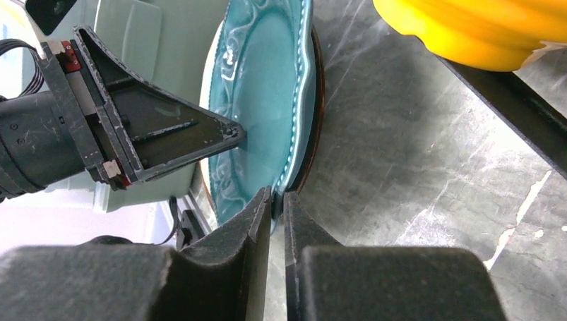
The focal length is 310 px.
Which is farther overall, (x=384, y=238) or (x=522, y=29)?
(x=384, y=238)

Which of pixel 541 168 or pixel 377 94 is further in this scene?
pixel 377 94

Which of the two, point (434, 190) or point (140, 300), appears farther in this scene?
point (434, 190)

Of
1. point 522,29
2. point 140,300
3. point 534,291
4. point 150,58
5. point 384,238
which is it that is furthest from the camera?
point 150,58

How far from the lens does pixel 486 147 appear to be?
0.453 ft

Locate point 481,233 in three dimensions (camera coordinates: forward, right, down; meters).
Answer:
(0.138, 0.091, 0.034)

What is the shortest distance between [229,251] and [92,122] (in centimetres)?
15.6

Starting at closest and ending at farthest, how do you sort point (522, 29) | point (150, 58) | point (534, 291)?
point (522, 29) < point (534, 291) < point (150, 58)

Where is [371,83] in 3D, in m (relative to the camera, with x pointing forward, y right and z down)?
(0.194, 0.056, -0.049)

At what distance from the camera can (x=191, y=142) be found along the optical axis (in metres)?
0.209

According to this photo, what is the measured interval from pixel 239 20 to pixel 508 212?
19.7 cm

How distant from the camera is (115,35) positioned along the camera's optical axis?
0.964 ft

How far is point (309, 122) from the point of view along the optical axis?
13.8cm

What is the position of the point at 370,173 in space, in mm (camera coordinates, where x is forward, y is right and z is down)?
(191, 55, 8)

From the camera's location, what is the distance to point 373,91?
192 mm

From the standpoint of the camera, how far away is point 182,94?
1.207 feet

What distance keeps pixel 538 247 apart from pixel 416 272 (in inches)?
5.06

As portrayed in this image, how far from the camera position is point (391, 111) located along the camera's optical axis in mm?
180

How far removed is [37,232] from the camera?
0.547m

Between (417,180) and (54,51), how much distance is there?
21.9 centimetres

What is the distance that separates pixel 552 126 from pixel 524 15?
54 millimetres

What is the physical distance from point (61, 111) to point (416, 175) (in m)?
0.202

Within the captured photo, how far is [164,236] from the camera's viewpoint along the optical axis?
1.765 feet
